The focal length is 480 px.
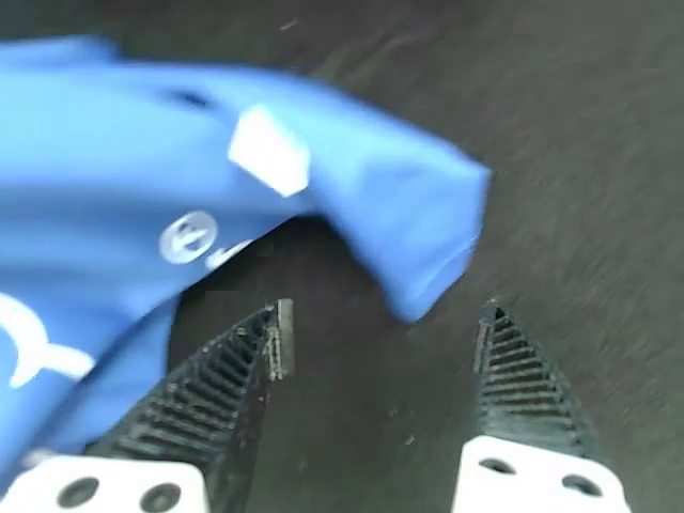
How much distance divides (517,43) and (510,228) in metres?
0.058

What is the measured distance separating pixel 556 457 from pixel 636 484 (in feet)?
0.463

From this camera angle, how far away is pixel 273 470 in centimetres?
16.1

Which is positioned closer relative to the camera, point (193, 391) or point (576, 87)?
point (193, 391)

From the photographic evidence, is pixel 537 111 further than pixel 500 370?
Yes

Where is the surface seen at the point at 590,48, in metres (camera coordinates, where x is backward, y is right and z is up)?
(-0.156, 0.083, 0.064)

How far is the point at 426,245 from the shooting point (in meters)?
0.160

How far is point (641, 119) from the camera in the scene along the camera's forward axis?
0.162 meters

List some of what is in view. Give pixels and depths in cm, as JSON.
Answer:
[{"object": "blue shirt", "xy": [161, 182], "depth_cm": 14.2}]

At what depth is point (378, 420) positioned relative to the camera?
0.539 ft

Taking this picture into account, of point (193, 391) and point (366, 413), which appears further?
point (366, 413)

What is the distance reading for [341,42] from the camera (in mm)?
149

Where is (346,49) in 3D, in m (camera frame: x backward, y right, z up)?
(-0.149, 0.005, 0.061)

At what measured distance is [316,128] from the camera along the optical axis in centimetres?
14.8

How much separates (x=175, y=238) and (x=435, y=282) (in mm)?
85

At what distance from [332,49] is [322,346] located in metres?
0.094

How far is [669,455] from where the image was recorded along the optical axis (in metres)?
0.183

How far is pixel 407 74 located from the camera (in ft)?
0.495
